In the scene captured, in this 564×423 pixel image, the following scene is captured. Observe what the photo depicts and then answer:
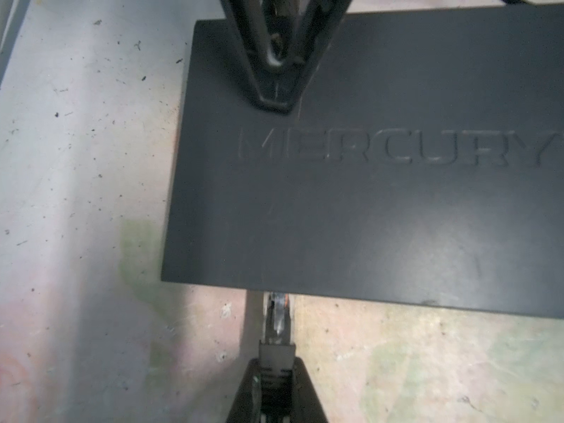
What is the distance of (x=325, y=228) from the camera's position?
0.304ft

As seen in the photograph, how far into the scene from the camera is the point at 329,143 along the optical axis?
100 millimetres

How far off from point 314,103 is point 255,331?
0.313ft

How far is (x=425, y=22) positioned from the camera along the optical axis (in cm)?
11.6

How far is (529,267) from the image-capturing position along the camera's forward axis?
85mm

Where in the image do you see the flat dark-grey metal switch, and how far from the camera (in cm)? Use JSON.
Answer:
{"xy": [383, 204], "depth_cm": 9.4}

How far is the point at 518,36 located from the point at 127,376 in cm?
21.8

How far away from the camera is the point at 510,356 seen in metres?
0.092

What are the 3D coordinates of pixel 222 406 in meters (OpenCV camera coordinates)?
(-0.025, 0.077, 0.093)

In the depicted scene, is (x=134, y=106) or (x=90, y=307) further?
(x=134, y=106)

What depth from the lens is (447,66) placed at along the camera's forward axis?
11.0cm

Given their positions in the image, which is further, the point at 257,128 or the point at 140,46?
the point at 140,46

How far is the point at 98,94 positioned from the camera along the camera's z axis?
13.3cm

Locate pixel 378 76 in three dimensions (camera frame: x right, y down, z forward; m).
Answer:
(0.042, -0.055, 0.110)

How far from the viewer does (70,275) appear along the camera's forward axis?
0.111m

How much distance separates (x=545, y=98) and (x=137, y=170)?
18.0cm

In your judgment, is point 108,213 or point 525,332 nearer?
point 525,332

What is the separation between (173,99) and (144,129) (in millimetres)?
21
